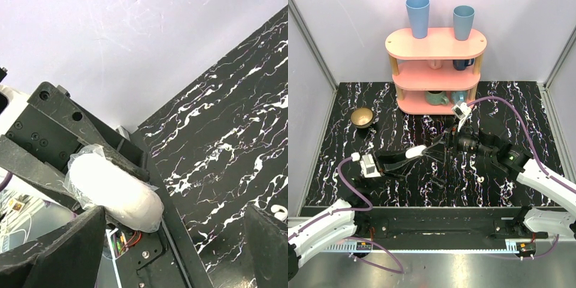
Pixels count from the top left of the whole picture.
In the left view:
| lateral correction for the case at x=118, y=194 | 2.9 centimetres to the left |
